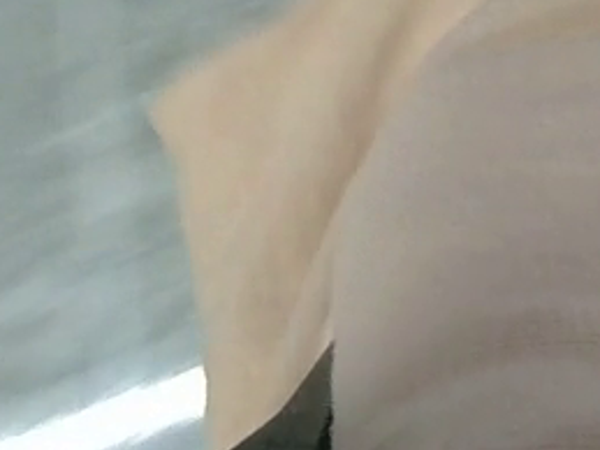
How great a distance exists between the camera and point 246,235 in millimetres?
252

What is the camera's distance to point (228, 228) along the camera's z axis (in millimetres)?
258

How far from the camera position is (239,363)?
0.250m

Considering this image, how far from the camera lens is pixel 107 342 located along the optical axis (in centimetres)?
29.8

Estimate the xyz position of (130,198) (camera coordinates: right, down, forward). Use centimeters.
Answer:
(-5.2, -0.8, 29.7)

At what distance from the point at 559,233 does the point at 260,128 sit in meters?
0.167

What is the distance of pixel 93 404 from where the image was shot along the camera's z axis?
29.8 centimetres

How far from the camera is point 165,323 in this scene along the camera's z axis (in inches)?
11.51

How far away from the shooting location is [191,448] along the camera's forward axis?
289 mm

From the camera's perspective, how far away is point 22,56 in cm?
30.8

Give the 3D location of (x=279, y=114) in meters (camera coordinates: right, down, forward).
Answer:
(-0.005, -0.030, 0.254)

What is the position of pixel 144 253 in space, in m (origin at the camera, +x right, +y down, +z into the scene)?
(-0.048, 0.009, 0.295)

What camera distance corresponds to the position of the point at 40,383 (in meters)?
0.304
